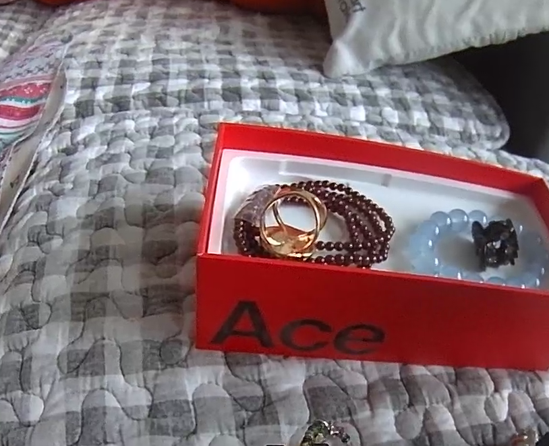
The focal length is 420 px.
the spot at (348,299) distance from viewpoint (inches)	7.5
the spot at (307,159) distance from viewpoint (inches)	10.0
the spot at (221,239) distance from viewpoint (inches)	8.0
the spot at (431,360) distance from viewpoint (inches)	8.6
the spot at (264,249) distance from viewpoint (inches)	7.9
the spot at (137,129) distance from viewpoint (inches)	13.6
